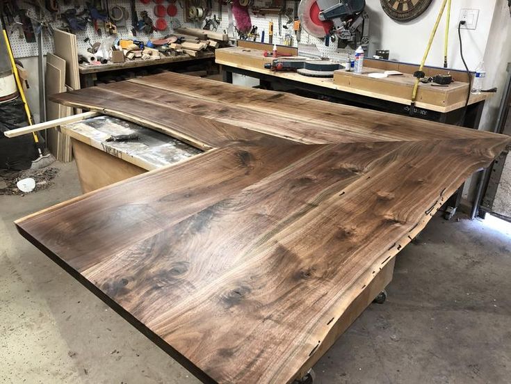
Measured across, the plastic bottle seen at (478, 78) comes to 0.07 m.
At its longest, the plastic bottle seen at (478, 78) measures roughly 0.21 m.
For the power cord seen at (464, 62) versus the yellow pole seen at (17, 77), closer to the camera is the power cord.
